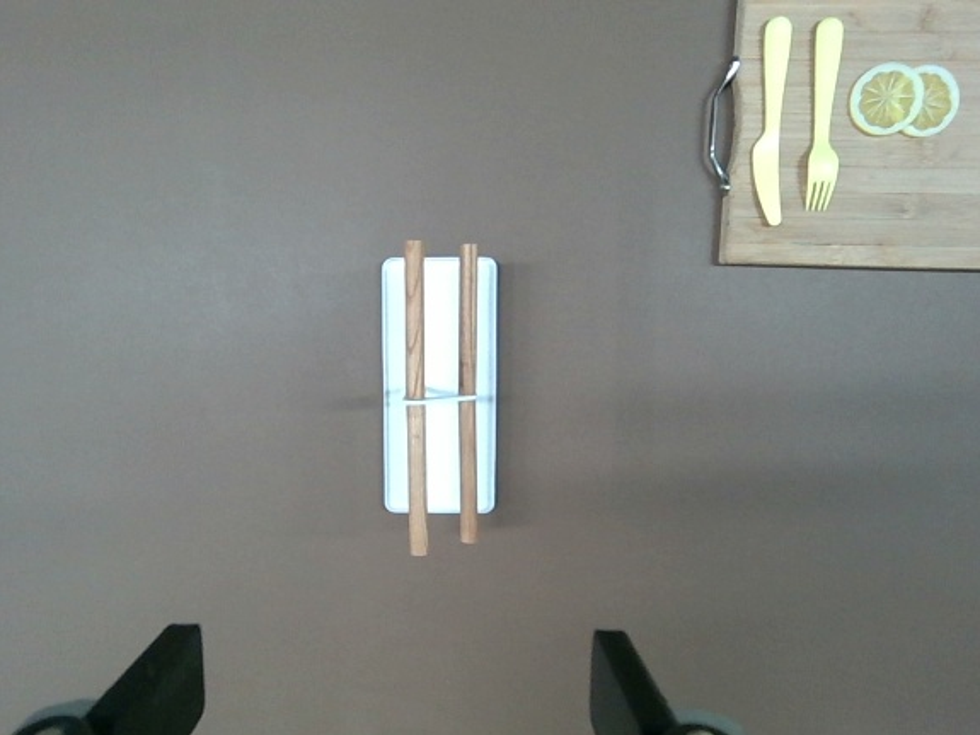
* **viewer distance to the wooden strip at (x=413, y=248):** 19.0 inches
